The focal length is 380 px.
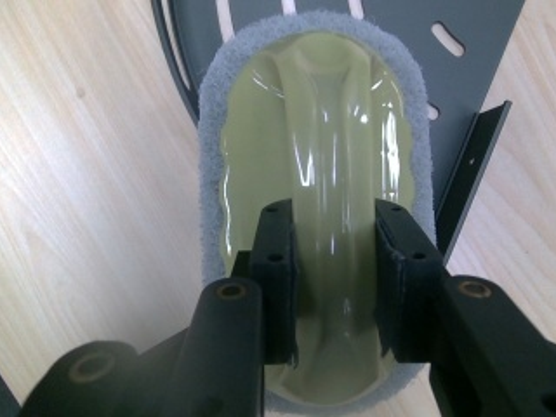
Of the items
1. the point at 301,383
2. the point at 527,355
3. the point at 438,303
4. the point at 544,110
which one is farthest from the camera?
the point at 544,110

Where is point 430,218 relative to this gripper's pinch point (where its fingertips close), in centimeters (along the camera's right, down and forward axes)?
(3.9, -0.3, 1.9)

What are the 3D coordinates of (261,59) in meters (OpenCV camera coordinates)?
(-0.004, -0.040, 0.102)

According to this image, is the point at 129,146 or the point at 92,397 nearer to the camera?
the point at 92,397

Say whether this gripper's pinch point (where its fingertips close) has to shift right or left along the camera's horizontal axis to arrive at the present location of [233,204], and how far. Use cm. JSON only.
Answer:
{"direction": "left", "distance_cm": 2.8}

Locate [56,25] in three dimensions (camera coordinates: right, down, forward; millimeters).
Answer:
(-140, -116, 245)

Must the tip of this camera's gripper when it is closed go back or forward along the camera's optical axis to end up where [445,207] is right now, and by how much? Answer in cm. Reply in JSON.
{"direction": "forward", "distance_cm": 11.5}

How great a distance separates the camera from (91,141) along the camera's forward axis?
249mm

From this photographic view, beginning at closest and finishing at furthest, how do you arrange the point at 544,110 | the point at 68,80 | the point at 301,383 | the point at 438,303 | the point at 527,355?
1. the point at 527,355
2. the point at 438,303
3. the point at 301,383
4. the point at 544,110
5. the point at 68,80

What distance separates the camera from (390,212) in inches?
3.66

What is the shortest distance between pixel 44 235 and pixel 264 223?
227 mm

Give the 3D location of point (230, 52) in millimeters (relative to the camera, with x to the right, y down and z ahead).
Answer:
(-14, -47, 115)

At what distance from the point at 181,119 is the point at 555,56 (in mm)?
235

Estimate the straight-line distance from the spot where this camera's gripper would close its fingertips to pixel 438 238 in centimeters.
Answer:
13.2

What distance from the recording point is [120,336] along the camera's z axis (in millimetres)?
260

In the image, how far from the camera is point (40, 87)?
0.816 feet

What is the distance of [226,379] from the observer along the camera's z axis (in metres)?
0.05

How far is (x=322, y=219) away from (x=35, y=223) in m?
0.24

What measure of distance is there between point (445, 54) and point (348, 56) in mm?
167

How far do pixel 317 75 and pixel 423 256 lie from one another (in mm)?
50

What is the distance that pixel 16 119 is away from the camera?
9.92 inches

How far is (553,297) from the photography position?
235mm

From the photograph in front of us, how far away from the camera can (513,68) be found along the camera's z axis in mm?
223

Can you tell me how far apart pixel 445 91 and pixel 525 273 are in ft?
0.42

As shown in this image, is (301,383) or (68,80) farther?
(68,80)

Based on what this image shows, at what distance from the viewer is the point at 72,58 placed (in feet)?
0.81

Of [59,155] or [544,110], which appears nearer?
[544,110]
